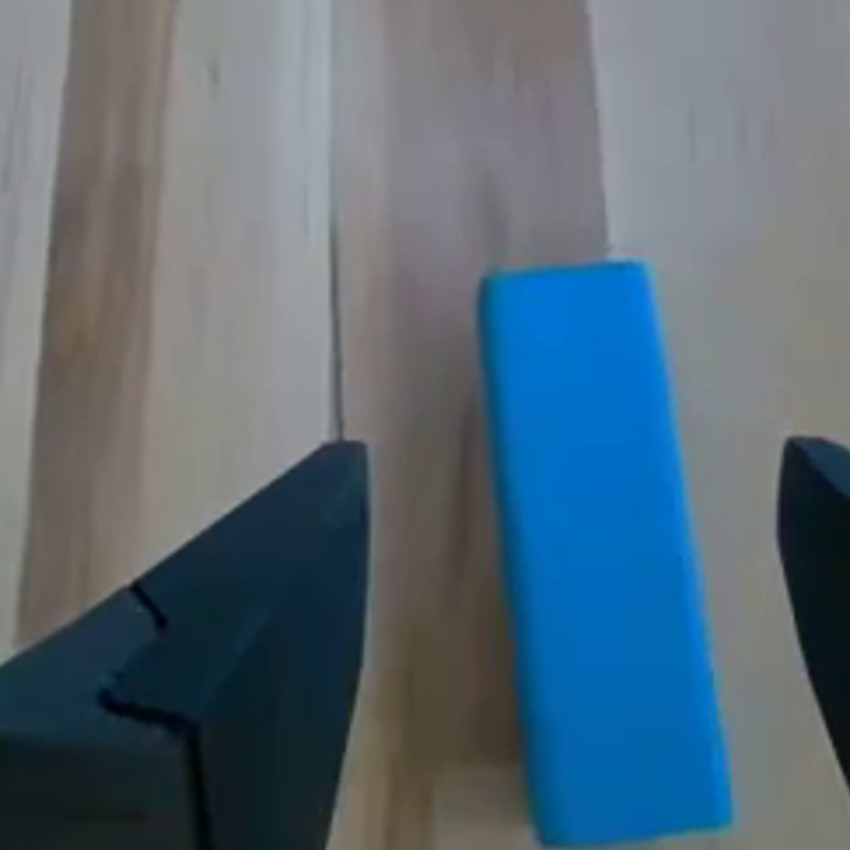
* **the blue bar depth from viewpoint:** 14.7 cm
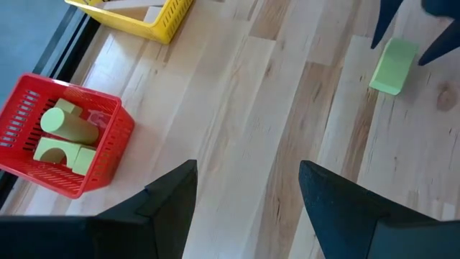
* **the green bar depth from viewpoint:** 25.4 cm
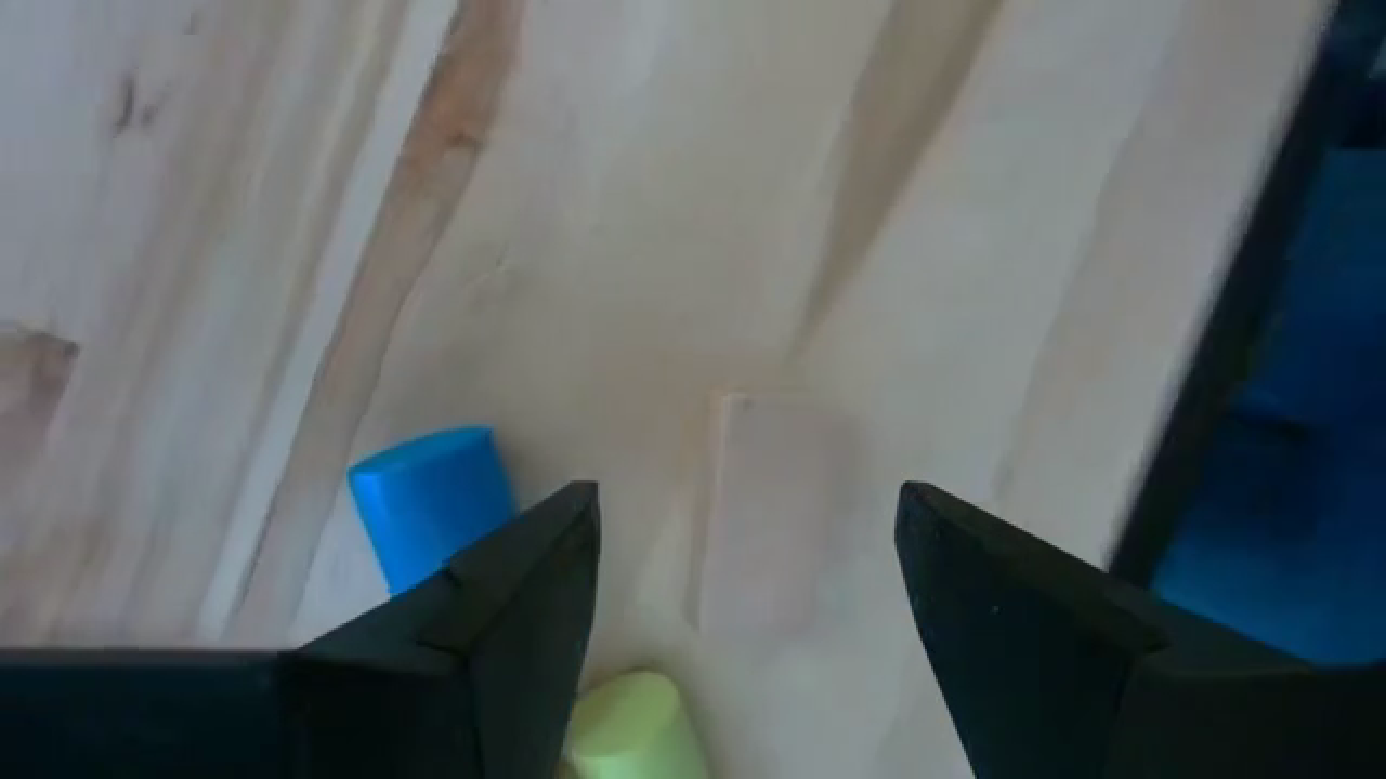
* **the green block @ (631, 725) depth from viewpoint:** 17.3 cm
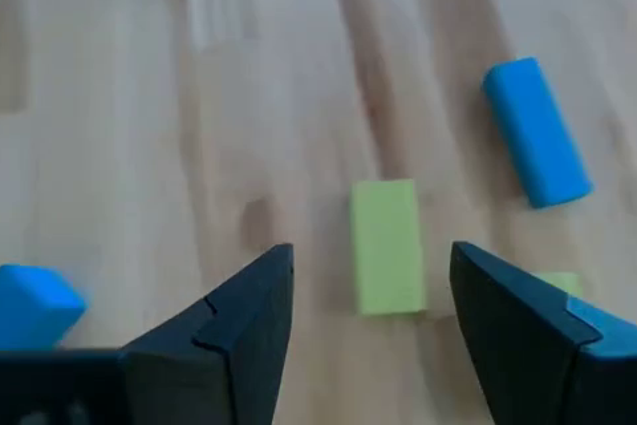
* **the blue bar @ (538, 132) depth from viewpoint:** 20.7 cm
